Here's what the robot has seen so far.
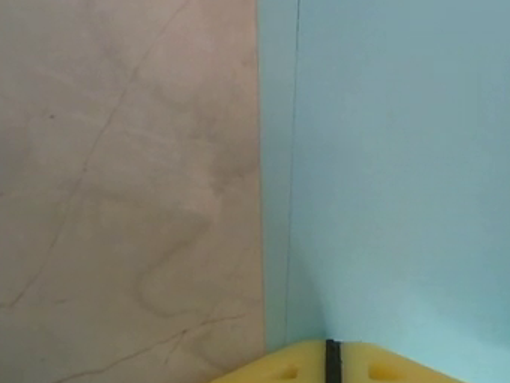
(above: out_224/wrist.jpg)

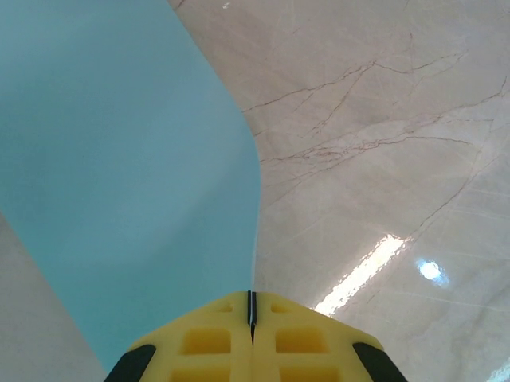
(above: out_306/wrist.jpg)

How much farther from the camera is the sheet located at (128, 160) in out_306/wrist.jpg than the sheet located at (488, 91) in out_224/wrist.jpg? 2.4 cm
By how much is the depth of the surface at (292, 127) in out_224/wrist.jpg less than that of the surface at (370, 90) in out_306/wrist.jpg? 6.1 cm
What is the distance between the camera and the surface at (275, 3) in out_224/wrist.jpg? 7.2 cm
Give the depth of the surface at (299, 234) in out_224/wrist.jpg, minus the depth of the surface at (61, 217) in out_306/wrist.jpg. -3.6 cm
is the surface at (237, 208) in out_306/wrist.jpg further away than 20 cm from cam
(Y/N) N
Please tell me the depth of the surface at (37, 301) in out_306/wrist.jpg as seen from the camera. 11.8 cm
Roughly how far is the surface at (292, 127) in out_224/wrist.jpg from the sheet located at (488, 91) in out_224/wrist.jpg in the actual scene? 4.4 cm
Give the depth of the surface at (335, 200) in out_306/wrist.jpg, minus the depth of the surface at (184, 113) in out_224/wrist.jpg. 6.4 cm
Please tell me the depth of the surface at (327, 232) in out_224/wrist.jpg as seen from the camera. 8.8 cm
